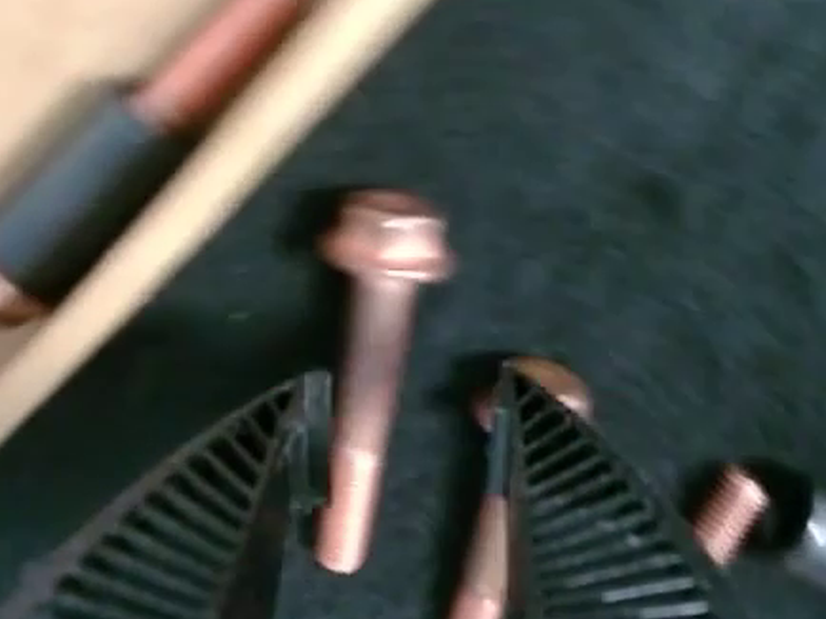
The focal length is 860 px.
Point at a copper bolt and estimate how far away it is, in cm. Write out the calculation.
Location: (729, 515)
Opposite edges: (706, 501), (751, 530)
Size in pixels = √((751 - 706)² + (530 - 501)²) = 54 px
Real size ≈ 1.0 cm
Distance = focal length · real size / size in pixels = 860 · 1.0 / 54 = 15.9 cm
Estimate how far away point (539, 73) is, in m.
0.139
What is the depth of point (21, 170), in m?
0.150
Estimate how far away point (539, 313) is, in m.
0.154
